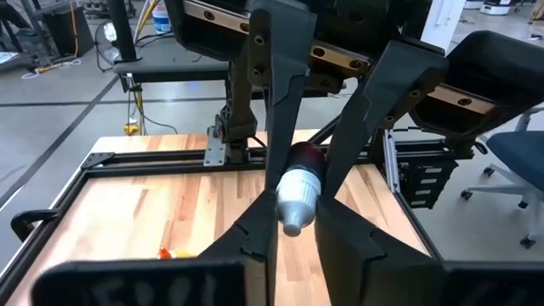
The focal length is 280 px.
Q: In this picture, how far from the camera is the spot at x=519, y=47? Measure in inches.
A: Maybe 4.6 inches.
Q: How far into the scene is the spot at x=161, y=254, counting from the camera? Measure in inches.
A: Roughly 15.2 inches.
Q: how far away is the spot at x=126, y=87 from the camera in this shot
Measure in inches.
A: About 38.5 inches from the camera.
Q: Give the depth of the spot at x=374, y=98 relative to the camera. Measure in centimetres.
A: Estimated at 11.8 centimetres.
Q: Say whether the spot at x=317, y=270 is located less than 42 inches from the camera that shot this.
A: yes
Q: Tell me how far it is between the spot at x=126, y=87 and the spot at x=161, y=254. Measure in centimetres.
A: About 79.4 centimetres apart.
